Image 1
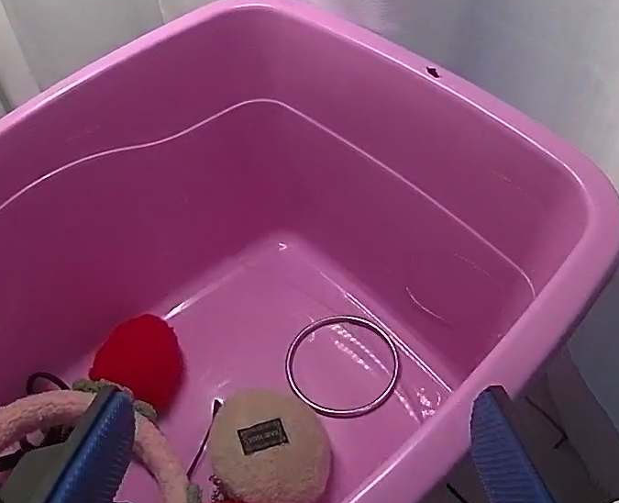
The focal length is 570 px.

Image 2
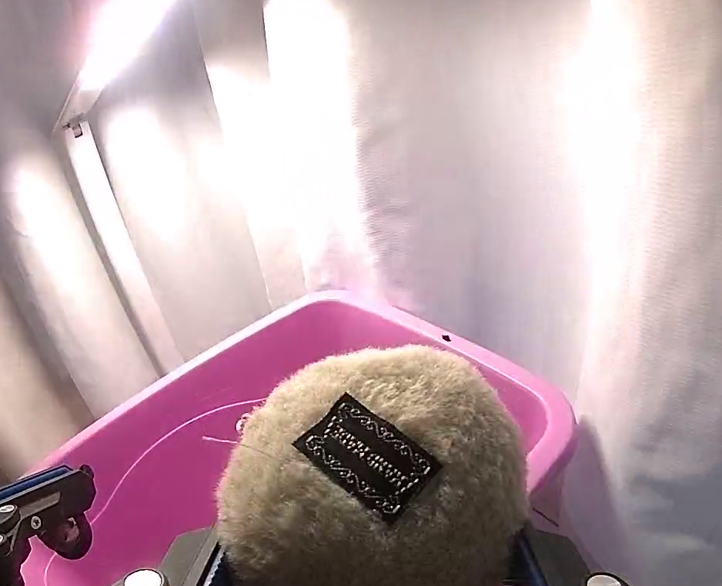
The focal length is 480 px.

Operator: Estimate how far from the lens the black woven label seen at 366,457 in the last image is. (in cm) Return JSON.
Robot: {"answer_cm": 8.2}
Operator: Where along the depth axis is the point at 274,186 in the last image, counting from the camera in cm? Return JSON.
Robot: {"answer_cm": 44.0}
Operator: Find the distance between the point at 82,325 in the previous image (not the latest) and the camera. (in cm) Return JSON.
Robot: {"answer_cm": 35.2}
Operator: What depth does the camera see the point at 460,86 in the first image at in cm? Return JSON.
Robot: {"answer_cm": 23.4}
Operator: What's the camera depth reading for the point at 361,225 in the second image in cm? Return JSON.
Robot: {"answer_cm": 31.7}
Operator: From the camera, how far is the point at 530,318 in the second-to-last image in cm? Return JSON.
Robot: {"answer_cm": 16.2}
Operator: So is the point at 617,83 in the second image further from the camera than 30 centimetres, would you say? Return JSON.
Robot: {"answer": false}
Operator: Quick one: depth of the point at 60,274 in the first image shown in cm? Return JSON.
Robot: {"answer_cm": 32.1}
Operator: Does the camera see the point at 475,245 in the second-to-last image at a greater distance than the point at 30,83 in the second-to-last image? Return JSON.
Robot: {"answer": false}
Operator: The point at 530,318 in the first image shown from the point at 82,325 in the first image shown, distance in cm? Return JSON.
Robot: {"answer_cm": 29.1}
